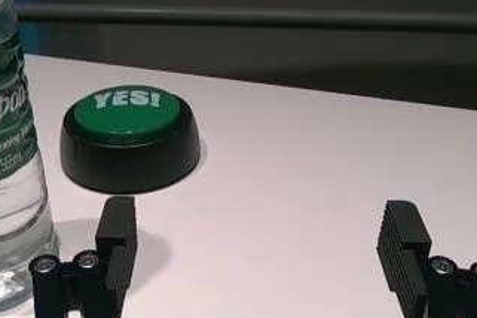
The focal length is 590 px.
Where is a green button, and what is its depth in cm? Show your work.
Pixel: (130, 113)
Opposite edges: (75, 118), (178, 111)
Span in the image = √((178 - 75)² + (118 - 111)²) = 103 px
Physical span ≈ 6.1 cm
Distance = focal length · physical span / span in the image = 590 · 6.1 / 103 = 34.9 cm
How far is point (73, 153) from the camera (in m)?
0.340
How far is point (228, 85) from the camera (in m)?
0.461
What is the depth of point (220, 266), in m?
0.285
